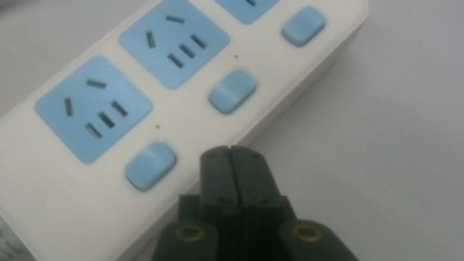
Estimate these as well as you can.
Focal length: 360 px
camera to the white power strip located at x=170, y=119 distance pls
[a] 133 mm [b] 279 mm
a

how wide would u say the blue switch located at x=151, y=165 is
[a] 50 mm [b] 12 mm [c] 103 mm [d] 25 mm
b

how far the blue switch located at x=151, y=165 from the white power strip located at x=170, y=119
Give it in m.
0.019 m

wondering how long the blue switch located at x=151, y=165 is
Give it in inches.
0.7 in

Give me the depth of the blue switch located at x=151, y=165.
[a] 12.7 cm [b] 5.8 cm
a

